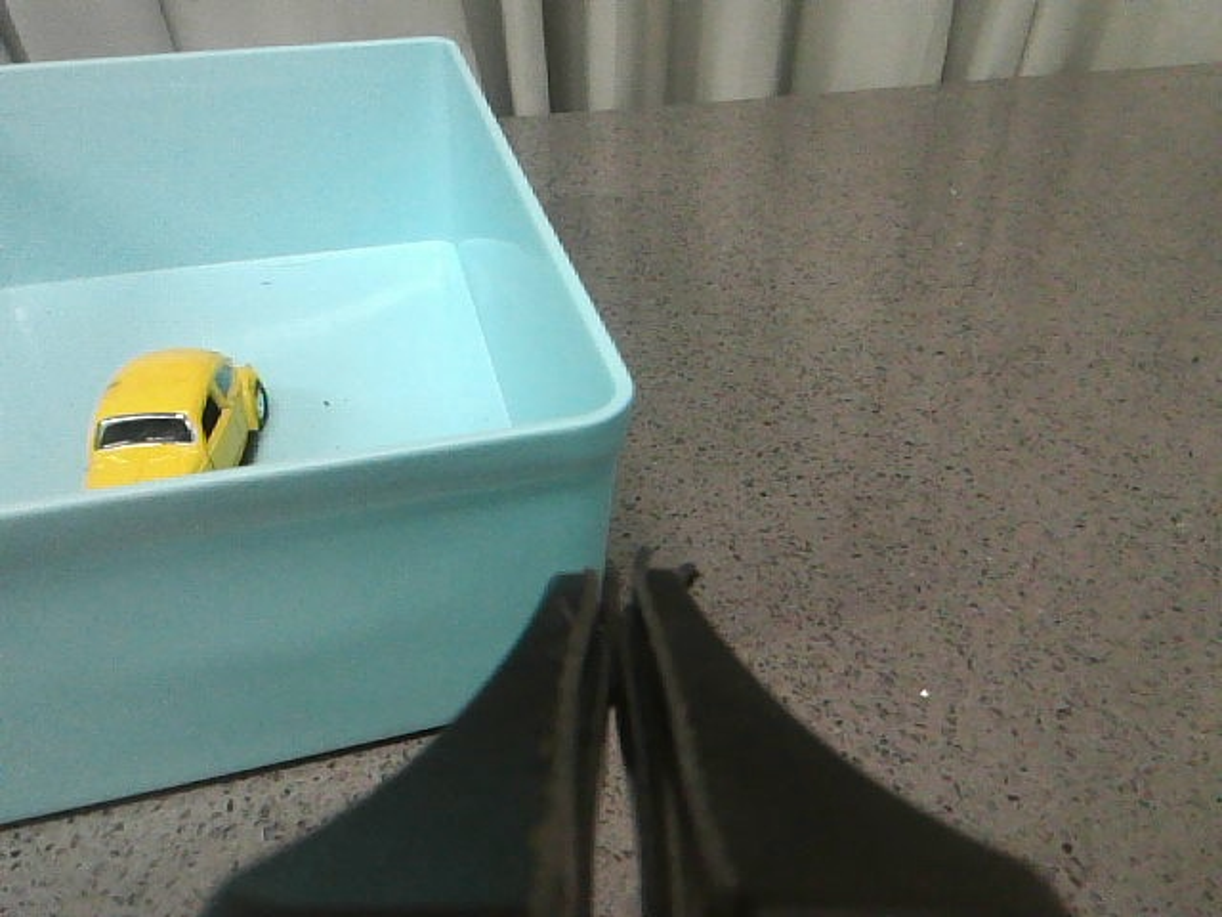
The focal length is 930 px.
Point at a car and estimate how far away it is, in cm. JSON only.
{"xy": [180, 411], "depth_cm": 30.2}
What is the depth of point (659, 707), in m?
0.090
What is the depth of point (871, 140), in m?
0.621
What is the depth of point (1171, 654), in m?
0.274
